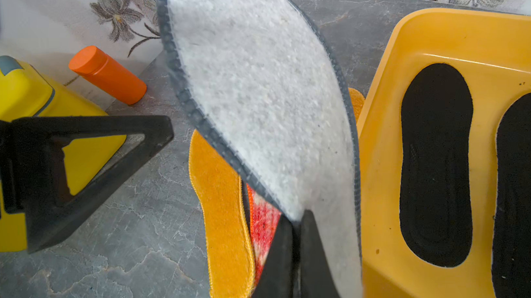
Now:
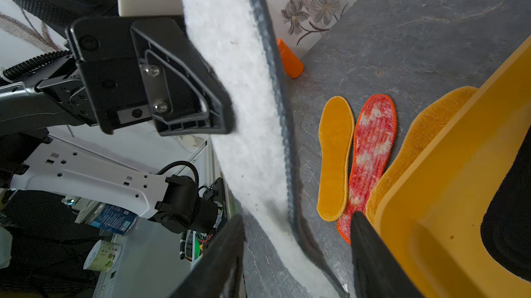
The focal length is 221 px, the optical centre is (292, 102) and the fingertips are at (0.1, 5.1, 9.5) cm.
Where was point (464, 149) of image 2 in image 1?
[366, 152]
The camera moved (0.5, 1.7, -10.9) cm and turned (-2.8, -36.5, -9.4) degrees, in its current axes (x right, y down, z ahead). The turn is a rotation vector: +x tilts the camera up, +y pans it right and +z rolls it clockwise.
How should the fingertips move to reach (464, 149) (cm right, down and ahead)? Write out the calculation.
Same point in image 1: (366, 152)
Lens distortion: small
Without the rotation = (366, 152) rotated by (2.8, 36.5, 9.4) degrees = (584, 202)
Parallax in x = 584 - 464 = 120 px
Pixels from centre = 584 - 292 = 292 px
Depth = (focal length × move right - pixels from centre × move ahead) / parallax = (221 × 0.5 - 292 × (-10.9)) / 120 = (110.5 - (-3182.8)) / 120 = 3293.3 / 120 = 27.4 cm
Right of the camera ≈ 21.3 cm
Down from the camera ≈ 5.4 cm
Offset = (right, down, depth) - fingertips = (21.3, 5.4, 27.4) - (0.1, 5.1, 9.5) = (21.2, 0.3, 17.9) cm
If I closed now, would that point be between the fingertips? no
